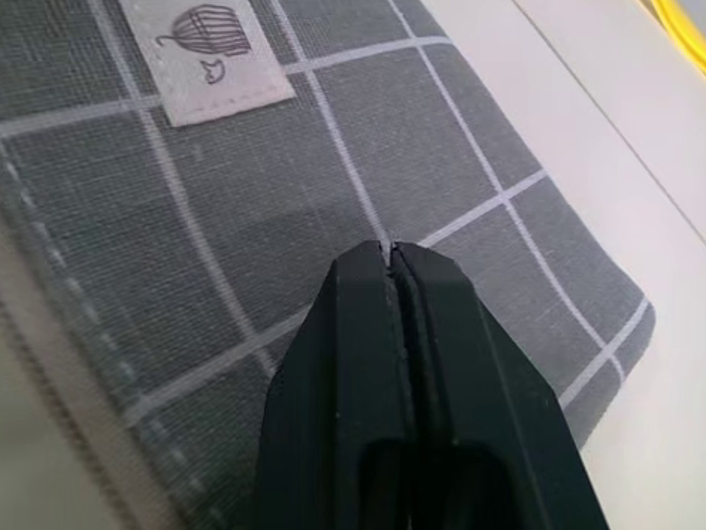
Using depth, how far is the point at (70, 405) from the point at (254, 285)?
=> 0.031 meters
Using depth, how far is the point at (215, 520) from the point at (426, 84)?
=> 0.100 meters
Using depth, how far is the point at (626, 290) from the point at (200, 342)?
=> 0.120 meters
